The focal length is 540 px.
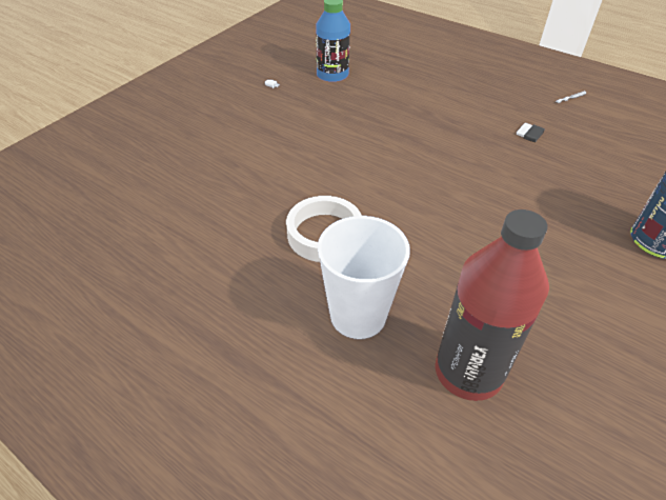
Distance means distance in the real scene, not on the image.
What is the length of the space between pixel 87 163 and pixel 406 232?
477 millimetres

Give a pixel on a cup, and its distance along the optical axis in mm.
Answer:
(362, 260), 579 mm

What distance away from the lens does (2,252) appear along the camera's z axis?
2.152 ft

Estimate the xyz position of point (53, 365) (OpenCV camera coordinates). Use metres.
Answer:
(-0.293, 0.121, 0.545)

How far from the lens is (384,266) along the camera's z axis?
1.868 feet

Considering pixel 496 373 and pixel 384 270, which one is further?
pixel 384 270

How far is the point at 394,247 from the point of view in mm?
545

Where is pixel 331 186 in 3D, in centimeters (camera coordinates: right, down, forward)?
(-0.2, -8.8, 74.8)

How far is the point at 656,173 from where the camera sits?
0.773 m

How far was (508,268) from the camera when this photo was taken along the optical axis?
16.25 inches

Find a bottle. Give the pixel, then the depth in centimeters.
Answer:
(333, 41), 89.0 centimeters

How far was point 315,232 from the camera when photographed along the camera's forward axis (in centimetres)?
68.6

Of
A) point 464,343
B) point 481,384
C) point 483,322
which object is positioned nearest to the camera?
point 483,322

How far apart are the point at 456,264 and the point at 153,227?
38.6 centimetres

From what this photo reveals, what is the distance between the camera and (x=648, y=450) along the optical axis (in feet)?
1.629

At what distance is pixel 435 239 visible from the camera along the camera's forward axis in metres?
0.679

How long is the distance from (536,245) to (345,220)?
0.651ft

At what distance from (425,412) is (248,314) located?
21.6 cm

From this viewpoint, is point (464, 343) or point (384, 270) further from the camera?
point (384, 270)
